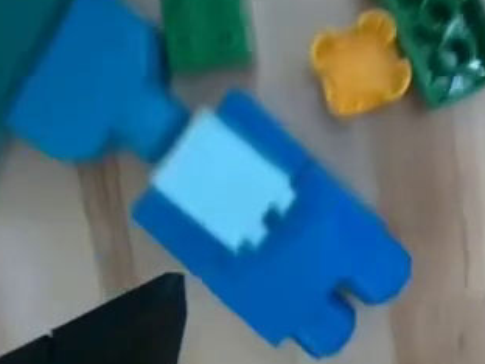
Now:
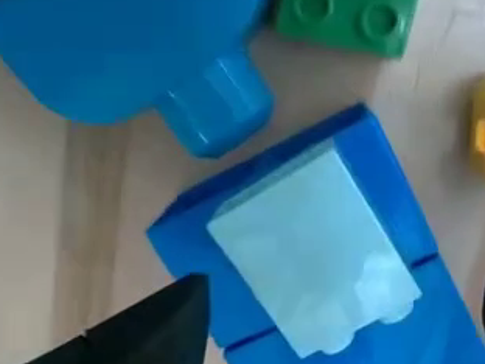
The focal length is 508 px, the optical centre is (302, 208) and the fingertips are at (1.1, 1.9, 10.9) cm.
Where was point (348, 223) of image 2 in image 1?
[236, 157]
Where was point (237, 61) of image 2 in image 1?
[152, 91]
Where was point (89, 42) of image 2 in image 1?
[65, 108]
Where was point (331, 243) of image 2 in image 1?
[228, 170]
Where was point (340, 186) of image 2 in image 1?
[219, 134]
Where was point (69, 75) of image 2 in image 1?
[61, 128]
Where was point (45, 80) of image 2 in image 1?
[50, 136]
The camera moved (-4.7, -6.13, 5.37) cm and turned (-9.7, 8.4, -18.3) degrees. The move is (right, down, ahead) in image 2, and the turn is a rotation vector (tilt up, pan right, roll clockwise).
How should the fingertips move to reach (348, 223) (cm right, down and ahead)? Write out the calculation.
Match in image 1: (236, 157)
Lens distortion: small
Corrected for the turn = (236, 157) rotated by (9.7, -8.4, 18.3) degrees = (191, 34)
Parallax in y = 34 − 223 = -189 px
Pixels from centre = 34 − 208 = -174 px
Depth = (focal length × move down − pixels from centre × move ahead) / parallax = (508 × (-6.13) − (-174) × 5.37) / (-189) = (-3114.04 − (-934.38)) / (-189) = -2179.66 / (-189) = 11.5 cm
Right of the camera = (x − centre x) × depth / focal length = (348 − 302) × 11.5 / 508 = 1.0 cm
Down from the camera = (y − centre y) × depth / focal length = (223 − 208) × 11.5 / 508 = 0.3 cm
Offset = (right, down, depth) − fingertips = (1.0, 0.3, 11.5) − (1.1, 1.9, 10.9) = (-0.1, -1.6, 0.6) cm
Between the fingers? maybe
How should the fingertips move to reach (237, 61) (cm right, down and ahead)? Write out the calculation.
Match in image 1: (152, 91)
Lens distortion: small
Corrected for the turn = (152, 91) rotated by (9.7, -8.4, 18.3) degrees = (120, -72)
Parallax in y = -72 − 61 = -133 px
Pixels from centre = -72 − 208 = -280 px
Depth = (focal length × move down − pixels from centre × move ahead) / parallax = (508 × (-6.13) − (-280) × 5.37) / (-133) = (-3114.04 − (-1503.6)) / (-133) = -1610.44 / (-133) = 12.1 cm
Right of the camera = (x − centre x) × depth / focal length = (237 − 302) × 12.1 / 508 = -1.5 cm
Down from the camera = (y − centre y) × depth / focal length = (61 − 208) × 12.1 / 508 = -3.5 cm
Offset = (right, down, depth) − fingertips = (-1.5, -3.5, 12.1) − (1.1, 1.9, 10.9) = (-2.6, -5.4, 1.2) cm
Between the fingers? no
